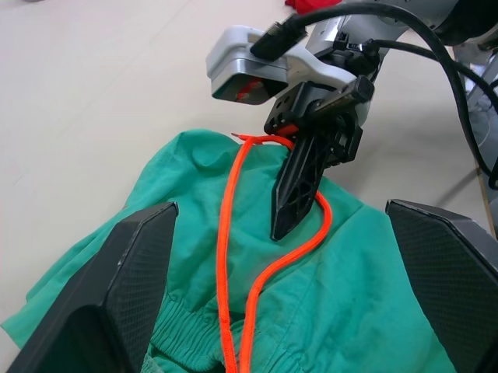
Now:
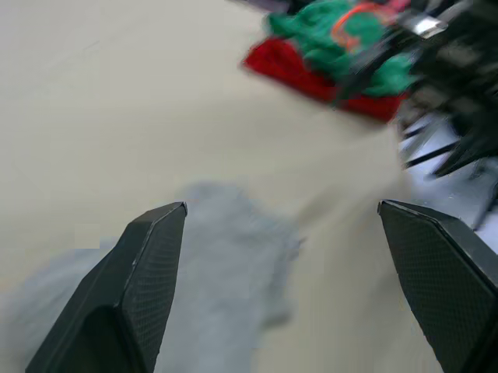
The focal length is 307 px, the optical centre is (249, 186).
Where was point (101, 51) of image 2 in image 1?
[185, 35]
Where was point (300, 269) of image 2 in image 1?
[364, 147]
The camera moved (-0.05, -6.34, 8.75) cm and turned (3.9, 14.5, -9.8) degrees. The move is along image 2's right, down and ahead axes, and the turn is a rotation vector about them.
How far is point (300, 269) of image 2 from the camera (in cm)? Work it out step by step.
Match in image 1: (364, 147)
Lens distortion: small
Without the rotation = (364, 147) rotated by (-3.9, -14.5, 9.8) degrees = (284, 182)
Parallax in y = 182 - 269 = -87 px
Pixels from centre = 182 - 186 = -4 px
Depth = (focal length × move down - pixels from centre × move ahead) / parallax = (307 × (-6.34) - (-4) × 8.75) / (-87) = (-1946.38 - (-35)) / (-87) = -1911.38 / (-87) = 22.0 cm
